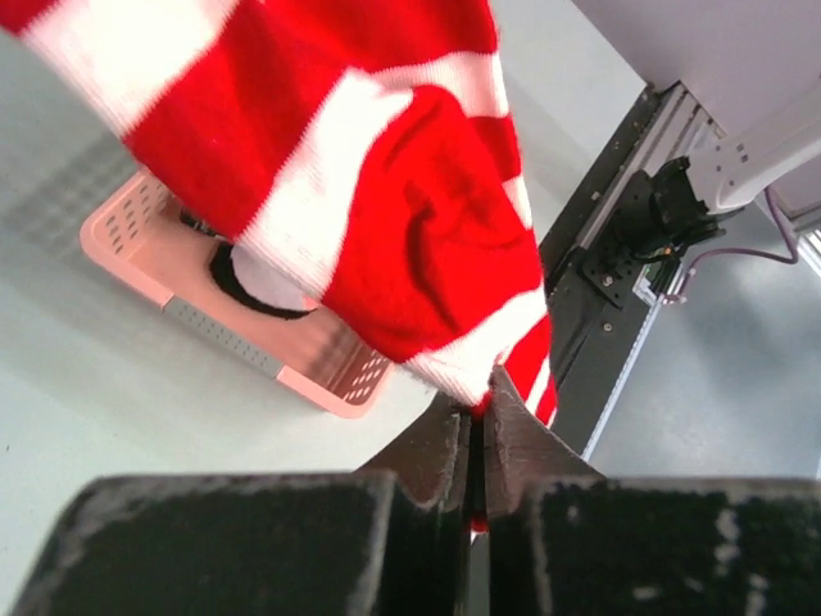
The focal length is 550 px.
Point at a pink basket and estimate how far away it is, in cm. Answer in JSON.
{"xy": [307, 352], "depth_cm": 44.8}
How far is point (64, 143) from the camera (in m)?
0.41
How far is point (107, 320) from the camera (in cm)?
39.0
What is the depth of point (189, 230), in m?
0.43
